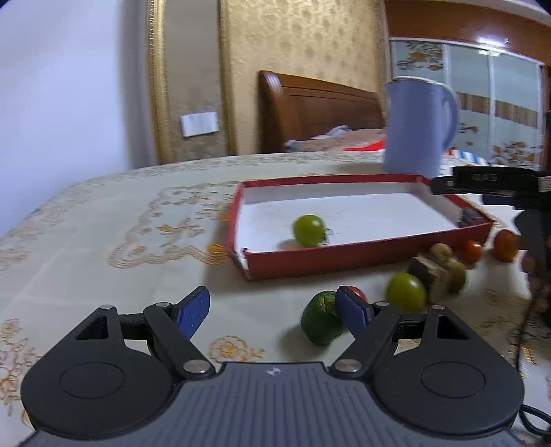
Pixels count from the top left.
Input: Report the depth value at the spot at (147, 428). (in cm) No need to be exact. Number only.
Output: 4
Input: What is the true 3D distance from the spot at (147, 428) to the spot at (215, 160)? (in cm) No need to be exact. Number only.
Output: 71
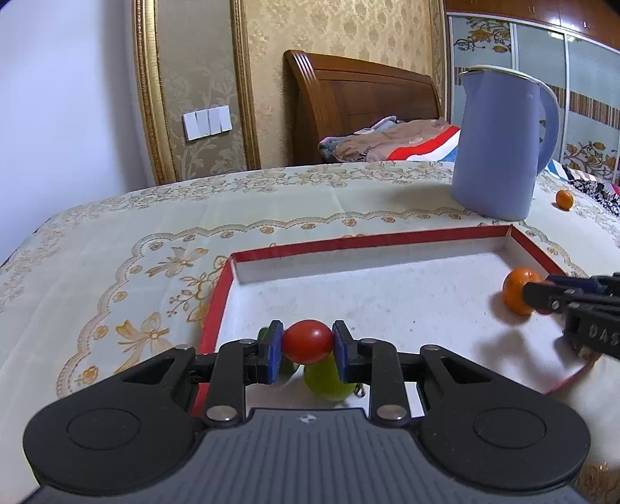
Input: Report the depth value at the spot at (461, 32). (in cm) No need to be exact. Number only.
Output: 229
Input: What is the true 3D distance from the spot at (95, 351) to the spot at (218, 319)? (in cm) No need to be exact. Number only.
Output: 13
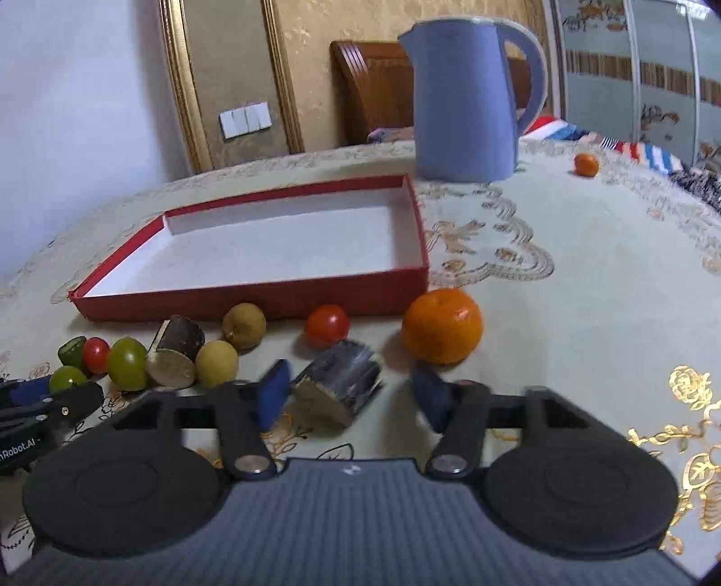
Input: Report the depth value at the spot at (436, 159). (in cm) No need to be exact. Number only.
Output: 42
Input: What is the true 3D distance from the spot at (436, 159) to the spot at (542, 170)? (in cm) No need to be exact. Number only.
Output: 18
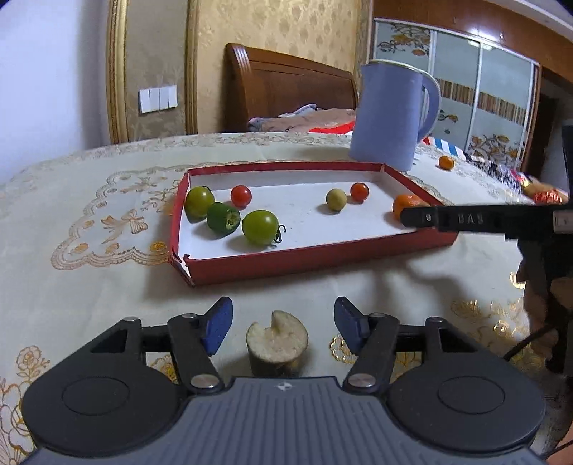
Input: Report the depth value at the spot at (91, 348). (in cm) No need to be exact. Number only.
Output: 7
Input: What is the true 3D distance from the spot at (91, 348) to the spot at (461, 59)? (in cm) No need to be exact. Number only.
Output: 398
